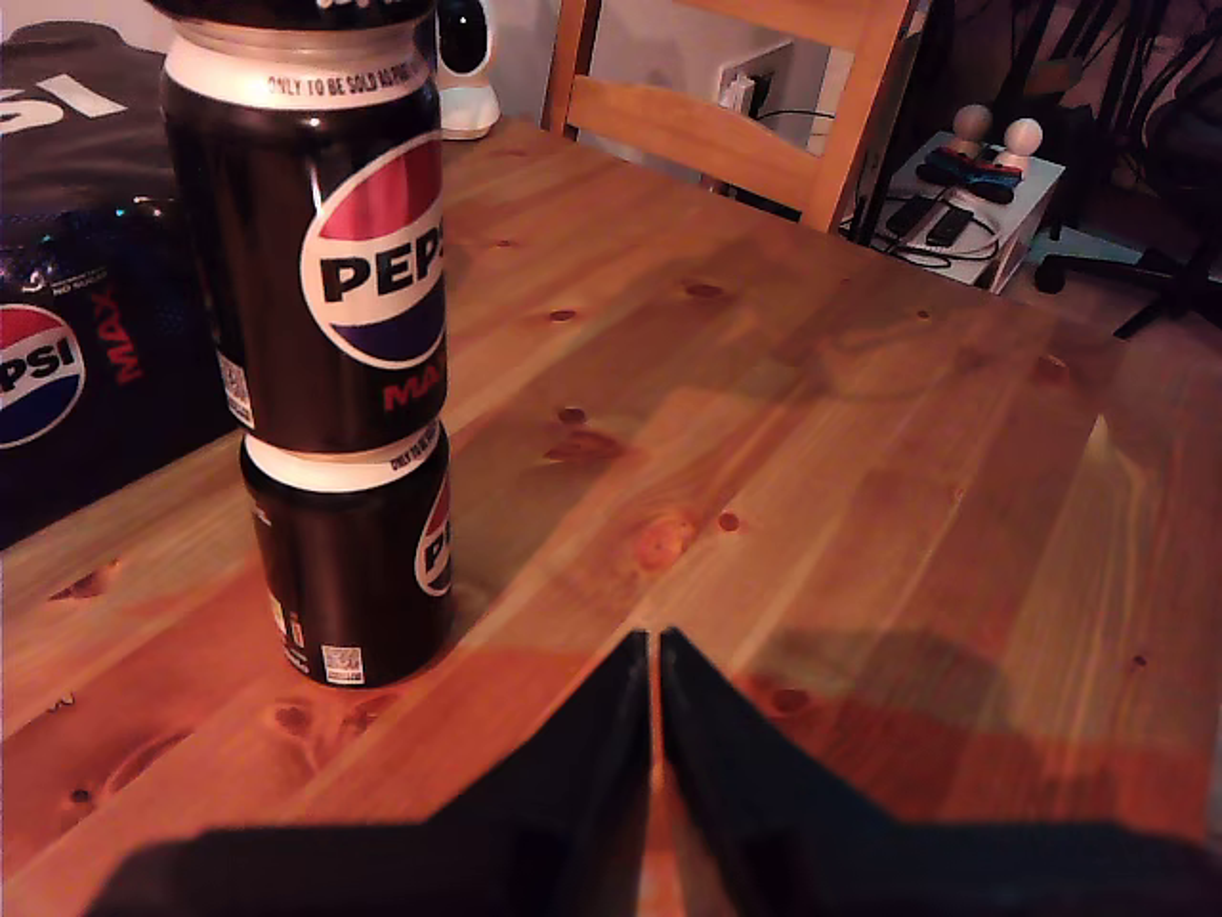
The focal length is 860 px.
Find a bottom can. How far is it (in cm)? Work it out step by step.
Pixel: (354, 533)
Opposite edges: (264, 565), (449, 550)
Apparent size = √((449 − 264)² + (565 − 550)²) = 186 px
Physical size ≈ 6.0 cm
Depth = focal length × physical size ÷ apparent size = 860 × 6.0 ÷ 186 = 27.7 cm
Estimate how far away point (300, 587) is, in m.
0.284
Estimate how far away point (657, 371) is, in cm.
51.8
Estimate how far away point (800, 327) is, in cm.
57.6
